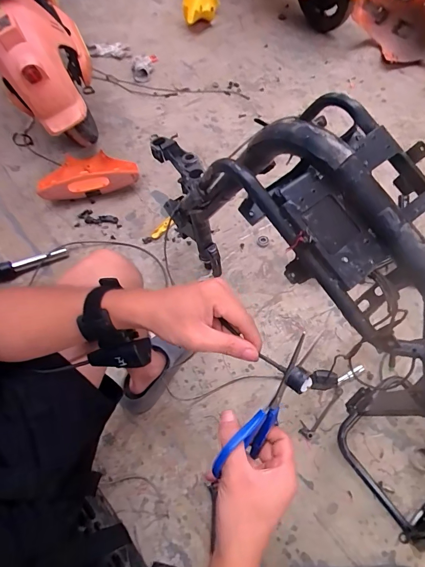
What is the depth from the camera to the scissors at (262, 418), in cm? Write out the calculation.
Edges: (304, 337), (211, 470)
True span parallel to the image plane ≈ 14.9 cm
Span in the image = √((304 - 211)² + (470 - 337)²) = 162 px
Focal length ≈ 350 px
Distance from the camera = focal length × true span / span in the image = 350 × 14.9 / 162 = 32.2 cm
